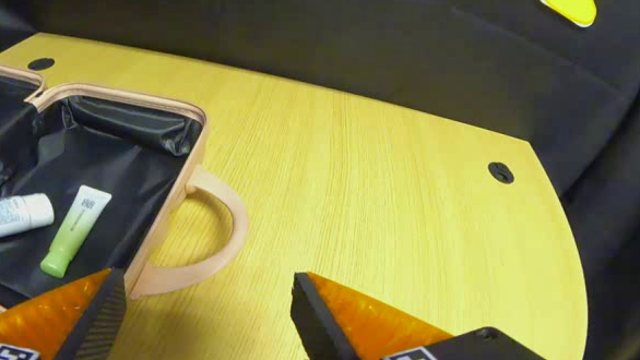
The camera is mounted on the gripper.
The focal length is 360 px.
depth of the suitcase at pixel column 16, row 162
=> about 0.283 m
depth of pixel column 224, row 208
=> about 0.379 m
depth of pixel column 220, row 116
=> about 0.499 m
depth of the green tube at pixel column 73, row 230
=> about 0.276 m
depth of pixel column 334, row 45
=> about 0.535 m
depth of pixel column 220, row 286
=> about 0.316 m
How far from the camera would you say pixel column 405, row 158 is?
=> about 0.537 m
